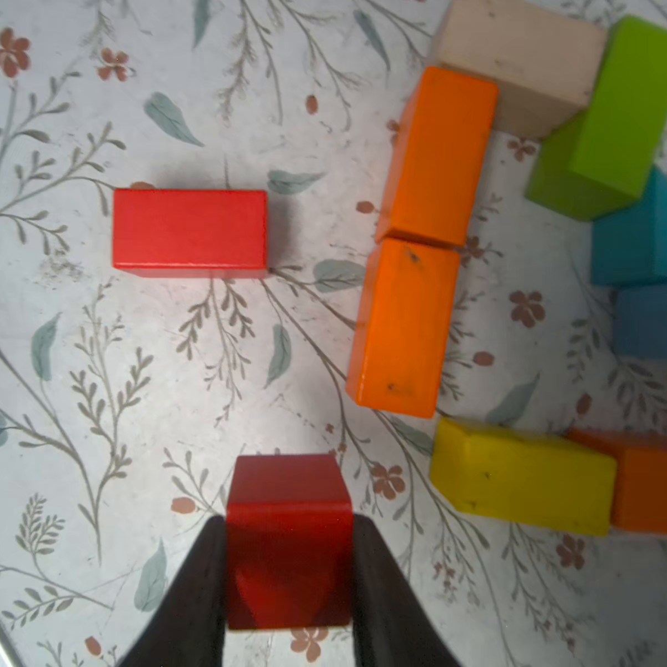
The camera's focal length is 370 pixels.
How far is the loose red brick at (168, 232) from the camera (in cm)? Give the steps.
Real span ≈ 5.7 cm
Opposite edges: (112, 232), (267, 234)
Span in pixels = √((267 - 112)² + (234 - 232)²) = 155 px
Depth = focal length · real span / span in pixels = 370 · 5.7 / 155 = 13.6 cm
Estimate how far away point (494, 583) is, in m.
0.168
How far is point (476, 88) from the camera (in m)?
0.141
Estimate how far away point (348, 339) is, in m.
0.168
